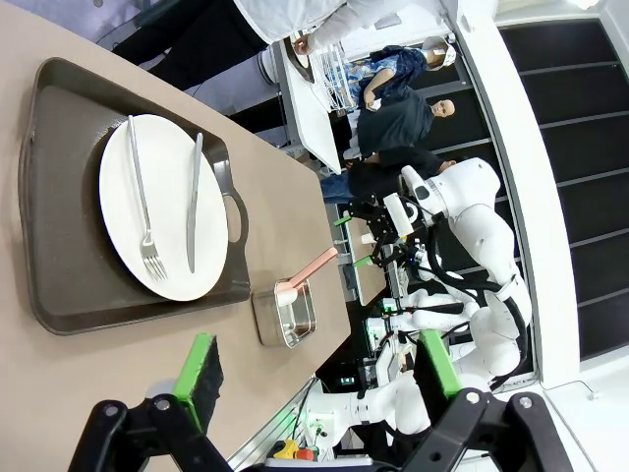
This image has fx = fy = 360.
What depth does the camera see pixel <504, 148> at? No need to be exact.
10ft

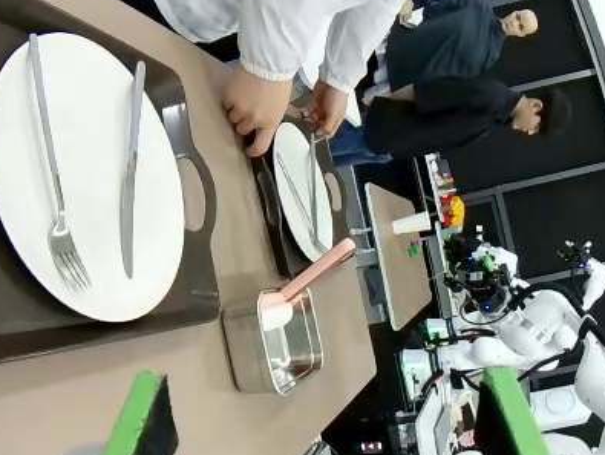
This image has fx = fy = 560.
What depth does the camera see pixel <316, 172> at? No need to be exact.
4ft

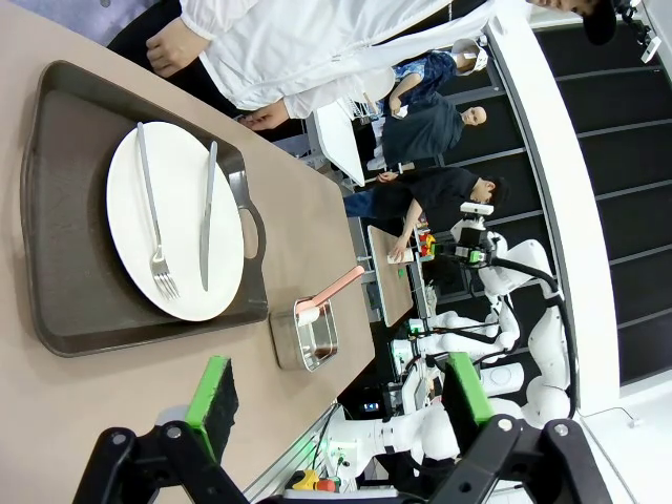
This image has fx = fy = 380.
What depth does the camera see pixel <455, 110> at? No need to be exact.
9ft

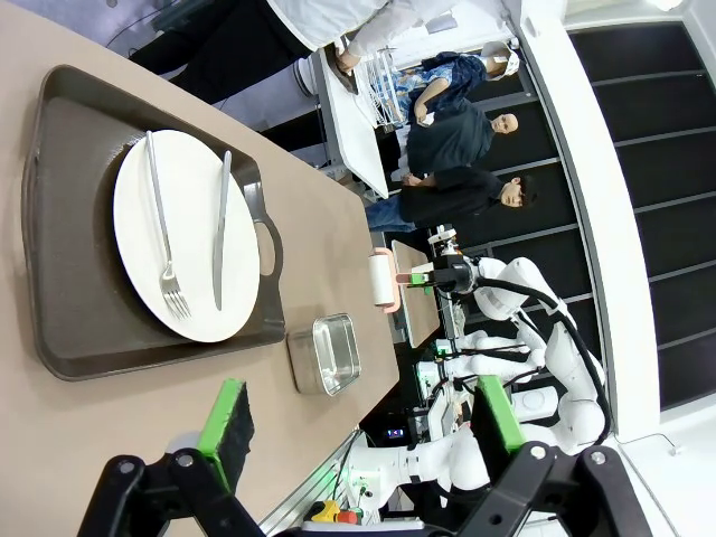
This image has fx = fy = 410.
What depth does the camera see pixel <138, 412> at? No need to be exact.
1ft

